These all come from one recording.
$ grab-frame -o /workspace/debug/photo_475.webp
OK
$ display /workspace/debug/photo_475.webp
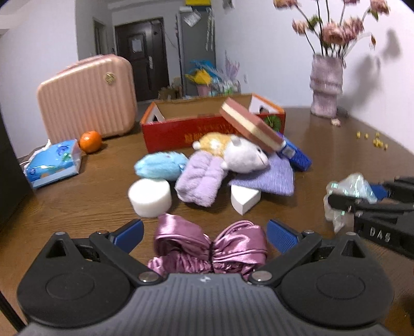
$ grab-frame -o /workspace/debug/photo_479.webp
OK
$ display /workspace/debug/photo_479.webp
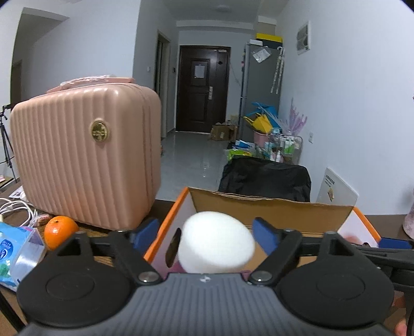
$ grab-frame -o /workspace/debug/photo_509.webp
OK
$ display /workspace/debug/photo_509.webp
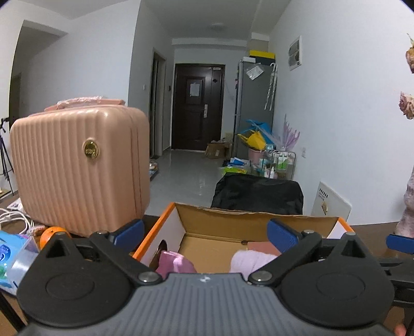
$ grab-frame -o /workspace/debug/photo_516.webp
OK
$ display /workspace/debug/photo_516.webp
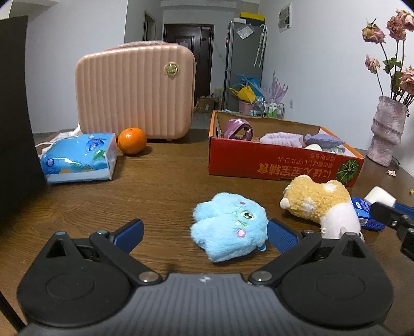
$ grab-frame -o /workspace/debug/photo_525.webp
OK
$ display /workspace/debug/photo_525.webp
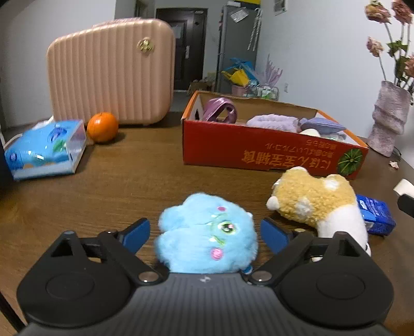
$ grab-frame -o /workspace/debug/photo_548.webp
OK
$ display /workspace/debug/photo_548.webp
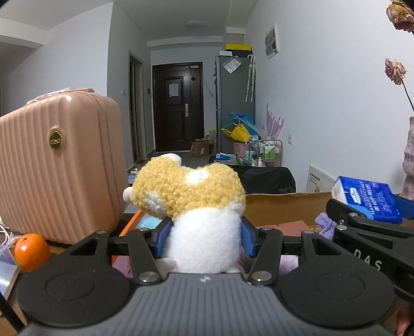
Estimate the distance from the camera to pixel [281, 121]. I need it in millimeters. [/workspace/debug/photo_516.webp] 501 millimeters
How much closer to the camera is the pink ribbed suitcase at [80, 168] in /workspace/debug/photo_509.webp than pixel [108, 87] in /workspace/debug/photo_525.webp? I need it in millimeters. 87 millimeters
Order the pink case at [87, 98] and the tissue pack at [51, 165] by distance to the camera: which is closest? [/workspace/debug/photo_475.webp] the tissue pack
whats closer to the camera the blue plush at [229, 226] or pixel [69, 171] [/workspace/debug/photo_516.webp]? the blue plush at [229, 226]
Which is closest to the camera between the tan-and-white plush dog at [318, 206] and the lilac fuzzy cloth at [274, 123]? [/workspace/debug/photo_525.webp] the tan-and-white plush dog
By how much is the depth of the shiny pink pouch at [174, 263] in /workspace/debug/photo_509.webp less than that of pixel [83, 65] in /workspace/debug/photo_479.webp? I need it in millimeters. 1865 millimeters
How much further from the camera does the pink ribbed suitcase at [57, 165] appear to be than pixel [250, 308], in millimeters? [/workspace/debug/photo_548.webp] 152 millimeters
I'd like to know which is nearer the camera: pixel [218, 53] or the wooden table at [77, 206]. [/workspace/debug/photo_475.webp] the wooden table at [77, 206]
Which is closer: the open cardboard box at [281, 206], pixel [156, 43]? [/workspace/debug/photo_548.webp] the open cardboard box at [281, 206]
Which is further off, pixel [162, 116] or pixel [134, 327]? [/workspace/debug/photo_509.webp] pixel [162, 116]
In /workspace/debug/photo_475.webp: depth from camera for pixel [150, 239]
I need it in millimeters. 227 millimeters
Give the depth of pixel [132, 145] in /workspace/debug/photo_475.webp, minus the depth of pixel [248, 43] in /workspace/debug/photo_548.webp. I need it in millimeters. -2170 millimeters
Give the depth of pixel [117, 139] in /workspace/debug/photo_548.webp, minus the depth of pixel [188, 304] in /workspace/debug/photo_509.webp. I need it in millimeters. 246 millimeters
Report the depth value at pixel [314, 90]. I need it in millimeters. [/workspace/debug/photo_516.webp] 1284 millimeters
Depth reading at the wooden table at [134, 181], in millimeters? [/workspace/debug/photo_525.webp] 248 millimeters
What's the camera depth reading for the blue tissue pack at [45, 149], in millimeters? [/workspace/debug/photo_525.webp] 211 millimeters
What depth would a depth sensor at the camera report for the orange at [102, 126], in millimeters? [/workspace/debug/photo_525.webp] 312 millimeters
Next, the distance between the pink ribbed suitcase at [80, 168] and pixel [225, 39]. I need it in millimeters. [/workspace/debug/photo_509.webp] 4494 millimeters
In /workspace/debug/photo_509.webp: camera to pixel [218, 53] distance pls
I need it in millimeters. 3867 millimeters
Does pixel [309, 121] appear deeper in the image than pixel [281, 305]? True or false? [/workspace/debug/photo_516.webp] true
